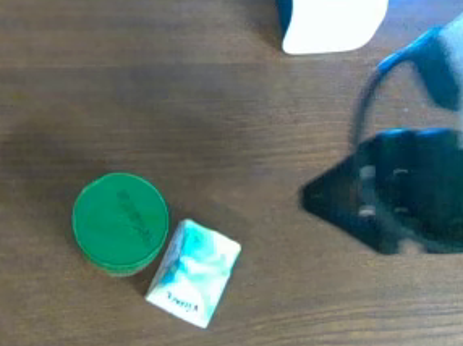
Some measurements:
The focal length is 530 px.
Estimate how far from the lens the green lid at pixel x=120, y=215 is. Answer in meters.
Maybe 0.363 meters.
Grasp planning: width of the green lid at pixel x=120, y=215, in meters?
Maybe 0.066 meters.
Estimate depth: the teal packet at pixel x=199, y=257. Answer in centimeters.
Somewhere near 42.1 centimeters.
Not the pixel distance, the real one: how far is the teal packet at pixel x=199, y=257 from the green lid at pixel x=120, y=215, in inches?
It's about 3.3 inches.
